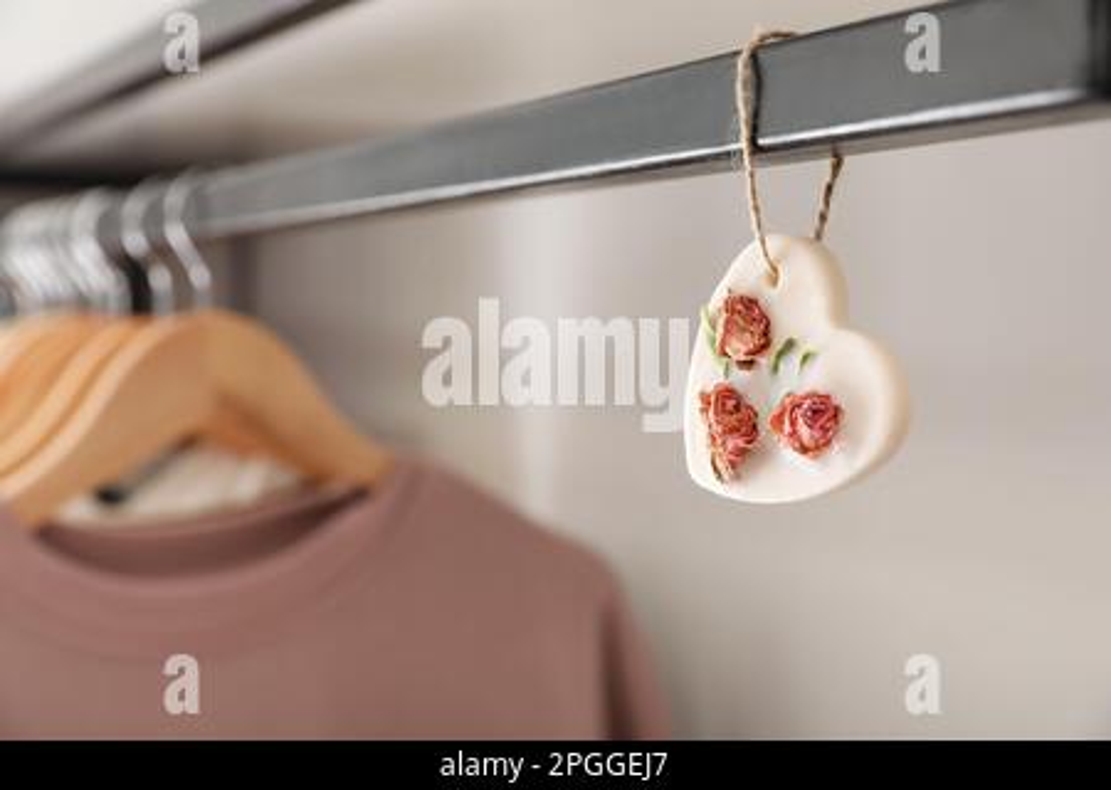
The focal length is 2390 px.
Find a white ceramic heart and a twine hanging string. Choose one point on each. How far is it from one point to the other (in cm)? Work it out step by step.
White ceramic heart: at (798, 371), depth ≈ 62.6 cm
Twine hanging string: at (751, 144), depth ≈ 62.7 cm
Offset in the image plane ≈ 6.1 cm
Depth offset = 62.7 - 62.6 = 0.1 cm
Total distance = sqrt(offset in the image plane^2 + depth offset^2) = sqrt(6.1^2 + 0.1^2) = 6.1 cm
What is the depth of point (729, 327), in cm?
64.0
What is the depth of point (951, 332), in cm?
91.3
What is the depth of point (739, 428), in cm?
63.5
